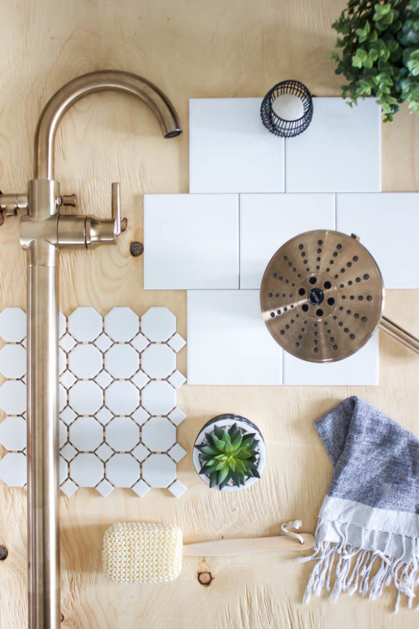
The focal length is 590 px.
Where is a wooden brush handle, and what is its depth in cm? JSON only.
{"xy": [249, 545], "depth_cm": 89.7}
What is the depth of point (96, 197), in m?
0.917
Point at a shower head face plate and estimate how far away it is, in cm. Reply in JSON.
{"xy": [321, 296], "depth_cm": 76.7}
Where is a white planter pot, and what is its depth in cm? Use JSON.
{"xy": [227, 424], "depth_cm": 85.5}
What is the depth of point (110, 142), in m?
0.916
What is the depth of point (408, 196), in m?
0.900
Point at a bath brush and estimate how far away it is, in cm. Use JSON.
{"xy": [168, 549], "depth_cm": 87.2}
